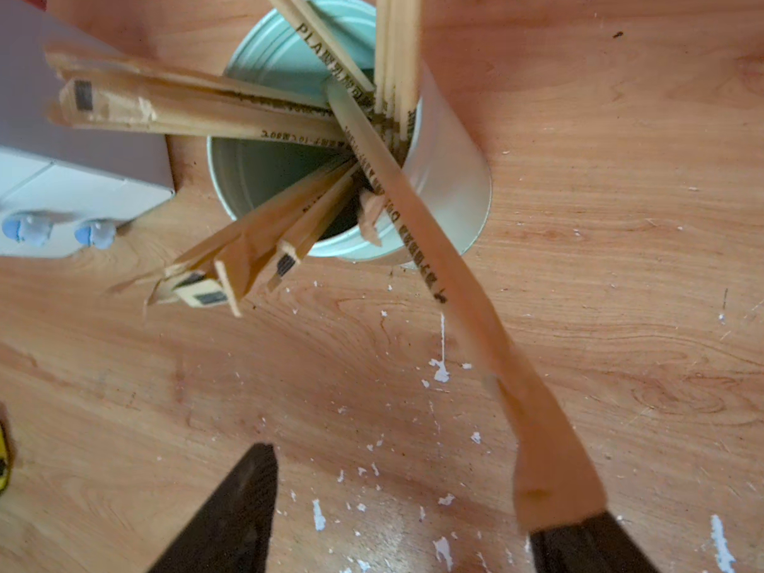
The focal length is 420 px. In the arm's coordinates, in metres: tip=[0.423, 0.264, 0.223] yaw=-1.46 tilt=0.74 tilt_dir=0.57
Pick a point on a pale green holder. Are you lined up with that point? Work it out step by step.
Pale green holder: at (452, 181)
Where the gripper would land if lowered straight down: (519, 363)
Offset right in the picture ≈ -0.017 m
Offset up in the picture ≈ 0.090 m
Picture right, in the arm's axes = (cos(yaw), sin(yaw)) = (cos(-1.46), sin(-1.46)) = (0.111, -0.994)
Picture up, in the arm's axes = (-sin(yaw), cos(yaw)) = (0.994, 0.111)
Move = offset right * picture right + offset up * picture up = -0.017 * (0.111, -0.994) + 0.090 * (0.994, 0.111) = (0.088, 0.027) m
New position = tip + move = (0.423, 0.264) + (0.088, 0.027) = (0.511, 0.291) m
Length of the move = sqrt(0.088^2 + 0.027^2) = 0.092 m
Lined up (within 0.02 m)? 0.092 >= 0.02, so no
